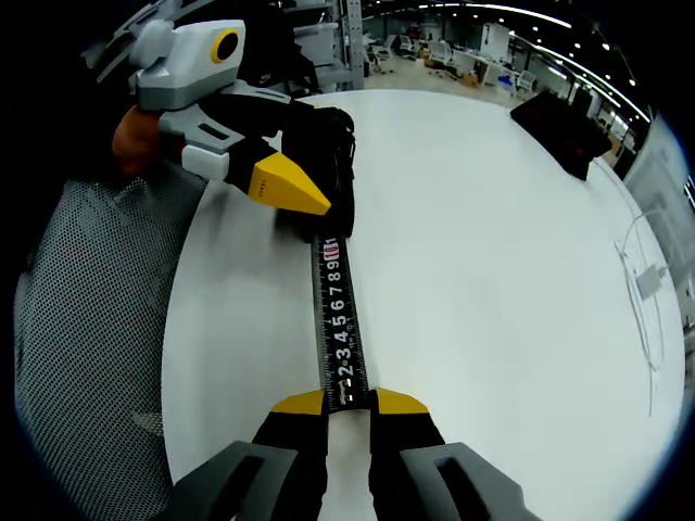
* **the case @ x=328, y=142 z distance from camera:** 14.8 centimetres
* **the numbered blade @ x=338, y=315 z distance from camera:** 12.1 centimetres
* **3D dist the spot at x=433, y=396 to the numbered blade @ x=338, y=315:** 7.6 centimetres
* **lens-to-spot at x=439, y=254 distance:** 15.9 centimetres
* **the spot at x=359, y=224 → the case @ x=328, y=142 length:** 6.8 centimetres
